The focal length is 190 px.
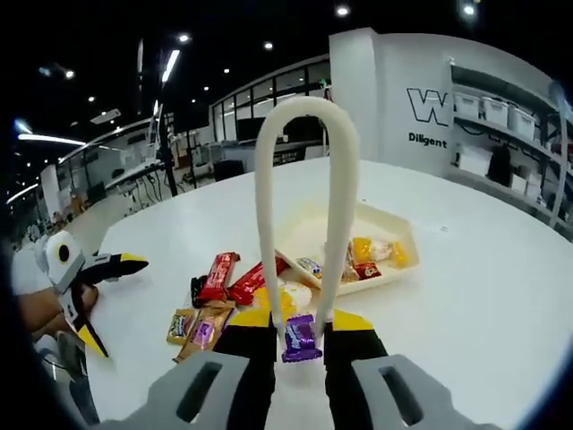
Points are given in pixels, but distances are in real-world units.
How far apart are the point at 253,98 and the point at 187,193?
4.604 metres

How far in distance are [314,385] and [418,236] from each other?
11.67 inches

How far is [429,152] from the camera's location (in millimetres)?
1859

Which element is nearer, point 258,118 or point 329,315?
point 329,315

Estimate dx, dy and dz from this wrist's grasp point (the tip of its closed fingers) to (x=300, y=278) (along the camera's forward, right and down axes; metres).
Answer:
(0.097, -0.008, 0.011)

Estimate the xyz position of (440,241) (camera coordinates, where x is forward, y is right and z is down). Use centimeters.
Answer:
(27.5, 26.2, 3.2)

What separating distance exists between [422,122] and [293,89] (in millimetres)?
2643

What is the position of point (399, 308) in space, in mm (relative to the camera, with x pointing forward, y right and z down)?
(174, 114, 94)

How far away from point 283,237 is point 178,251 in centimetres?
19.0

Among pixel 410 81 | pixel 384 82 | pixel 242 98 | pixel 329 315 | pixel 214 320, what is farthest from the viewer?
pixel 242 98

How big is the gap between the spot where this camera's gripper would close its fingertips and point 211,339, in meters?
0.104

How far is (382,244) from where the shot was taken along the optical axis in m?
0.239

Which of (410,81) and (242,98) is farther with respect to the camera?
(242,98)

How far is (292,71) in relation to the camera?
2.961 metres

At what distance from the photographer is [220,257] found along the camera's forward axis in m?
0.244

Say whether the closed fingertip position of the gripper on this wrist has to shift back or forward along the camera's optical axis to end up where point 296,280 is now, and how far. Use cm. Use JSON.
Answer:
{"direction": "forward", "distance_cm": 9.5}

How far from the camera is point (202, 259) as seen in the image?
0.872 feet

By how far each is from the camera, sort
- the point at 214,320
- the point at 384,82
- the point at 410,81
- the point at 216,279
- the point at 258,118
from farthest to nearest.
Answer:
the point at 258,118 → the point at 384,82 → the point at 410,81 → the point at 216,279 → the point at 214,320

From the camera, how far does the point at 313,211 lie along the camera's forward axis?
35.1cm

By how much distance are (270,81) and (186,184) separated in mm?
2973

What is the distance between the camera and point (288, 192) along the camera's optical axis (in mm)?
514

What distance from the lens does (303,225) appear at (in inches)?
13.02

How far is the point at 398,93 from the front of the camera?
69.74 inches

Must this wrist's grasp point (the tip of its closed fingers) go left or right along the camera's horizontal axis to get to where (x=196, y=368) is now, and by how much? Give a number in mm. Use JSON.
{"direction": "left", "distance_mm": 47}

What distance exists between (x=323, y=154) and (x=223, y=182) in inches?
84.23

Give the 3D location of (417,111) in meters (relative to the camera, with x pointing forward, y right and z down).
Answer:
(1.727, 1.525, -1.430)

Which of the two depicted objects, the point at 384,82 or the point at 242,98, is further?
the point at 242,98
